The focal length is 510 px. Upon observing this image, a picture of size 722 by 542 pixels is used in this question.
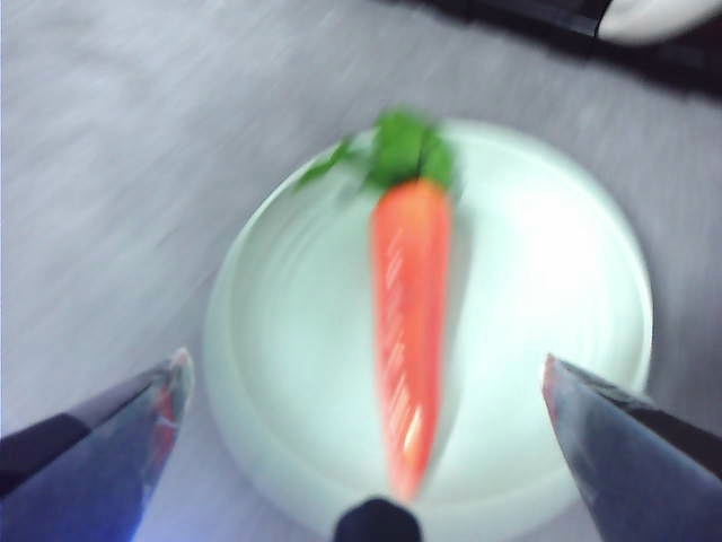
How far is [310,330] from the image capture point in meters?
0.263

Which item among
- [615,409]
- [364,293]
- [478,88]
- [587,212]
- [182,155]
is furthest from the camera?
[182,155]

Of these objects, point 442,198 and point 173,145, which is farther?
point 173,145

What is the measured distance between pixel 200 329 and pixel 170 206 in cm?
8.4

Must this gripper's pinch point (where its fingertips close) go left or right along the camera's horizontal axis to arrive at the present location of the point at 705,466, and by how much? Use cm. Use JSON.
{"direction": "right", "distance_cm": 4.2}

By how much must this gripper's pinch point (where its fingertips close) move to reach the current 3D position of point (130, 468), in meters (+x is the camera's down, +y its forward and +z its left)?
(0.007, -0.050, 0.039)

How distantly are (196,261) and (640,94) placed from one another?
0.259 m

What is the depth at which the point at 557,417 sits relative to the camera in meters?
0.106

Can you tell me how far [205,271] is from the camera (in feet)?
0.952

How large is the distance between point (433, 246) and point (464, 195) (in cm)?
5.5

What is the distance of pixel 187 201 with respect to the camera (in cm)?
31.1

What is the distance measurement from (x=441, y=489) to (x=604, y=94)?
26.3 cm

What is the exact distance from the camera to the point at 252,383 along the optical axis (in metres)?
0.260

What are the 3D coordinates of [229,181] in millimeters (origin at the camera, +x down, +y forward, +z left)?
(-54, 309, 85)

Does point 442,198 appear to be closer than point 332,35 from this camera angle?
Yes

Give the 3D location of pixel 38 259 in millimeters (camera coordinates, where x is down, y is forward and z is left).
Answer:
(-6, 321, 208)

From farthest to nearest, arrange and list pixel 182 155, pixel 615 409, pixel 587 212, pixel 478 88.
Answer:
1. pixel 182 155
2. pixel 478 88
3. pixel 587 212
4. pixel 615 409

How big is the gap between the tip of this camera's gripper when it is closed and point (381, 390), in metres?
0.114

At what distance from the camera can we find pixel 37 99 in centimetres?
37.4

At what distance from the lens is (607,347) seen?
0.222 m

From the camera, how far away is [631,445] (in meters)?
0.078

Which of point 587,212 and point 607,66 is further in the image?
point 607,66

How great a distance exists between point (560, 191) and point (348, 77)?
0.500 feet

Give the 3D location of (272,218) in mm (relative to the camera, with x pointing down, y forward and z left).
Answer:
(-28, 277, 53)

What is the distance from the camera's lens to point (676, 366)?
222 mm

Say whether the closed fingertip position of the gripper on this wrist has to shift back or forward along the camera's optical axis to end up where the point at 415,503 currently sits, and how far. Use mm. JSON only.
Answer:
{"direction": "back", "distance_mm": 42}

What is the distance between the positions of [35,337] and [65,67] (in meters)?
0.209
